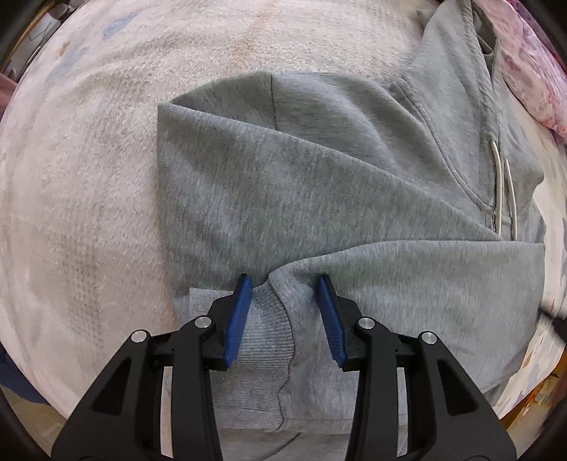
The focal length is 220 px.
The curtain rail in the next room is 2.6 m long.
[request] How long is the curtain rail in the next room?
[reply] The curtain rail in the next room is 2.6 m long.
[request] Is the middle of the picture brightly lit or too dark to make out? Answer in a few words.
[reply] Brightly lit
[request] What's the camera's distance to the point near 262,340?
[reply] 4.2 inches.
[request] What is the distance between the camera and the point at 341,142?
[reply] 5.1 inches.
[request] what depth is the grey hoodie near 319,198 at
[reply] 4.9 inches.
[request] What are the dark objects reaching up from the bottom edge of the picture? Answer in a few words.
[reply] Gripper fingers
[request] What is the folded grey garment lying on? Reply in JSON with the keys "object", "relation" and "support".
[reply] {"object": "folded grey garment", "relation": "on", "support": "pale fuzzy blanket"}
